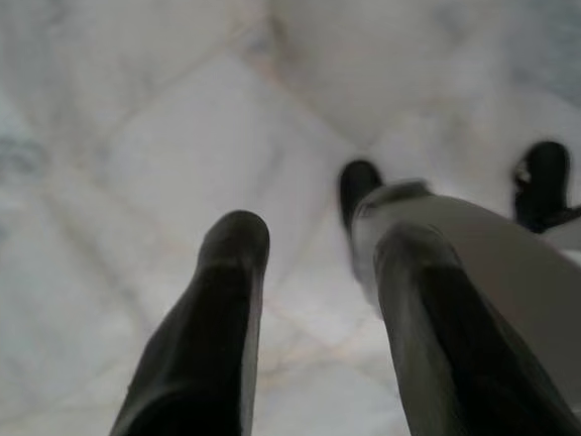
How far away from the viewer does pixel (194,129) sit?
24.2 inches.
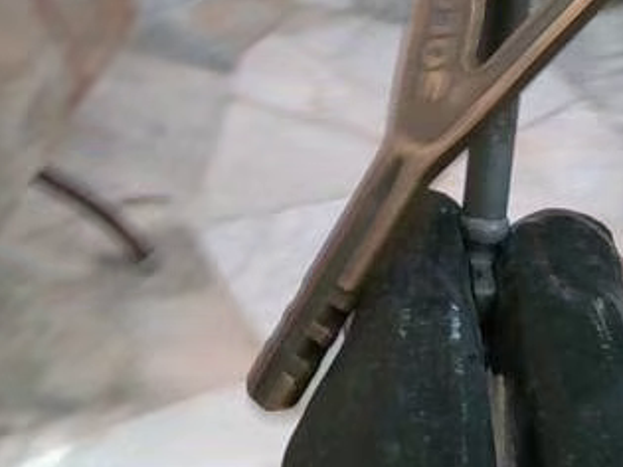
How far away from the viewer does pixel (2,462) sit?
36.9 inches.
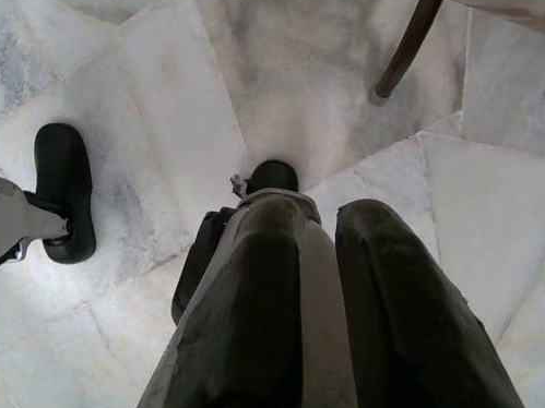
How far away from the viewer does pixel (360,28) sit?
22.5 inches.
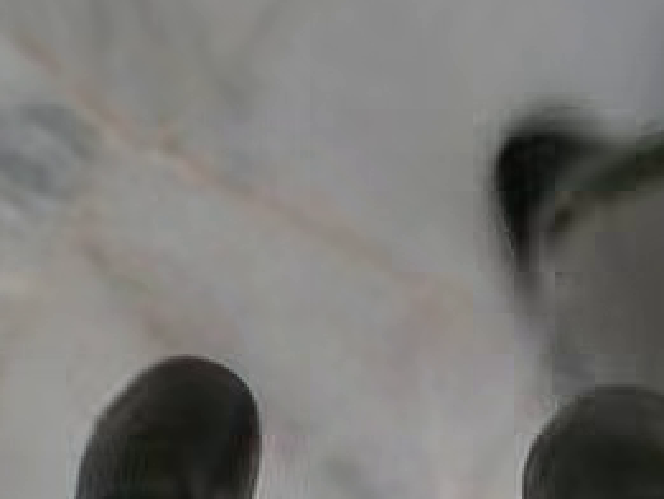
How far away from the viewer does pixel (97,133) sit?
23.9 inches.
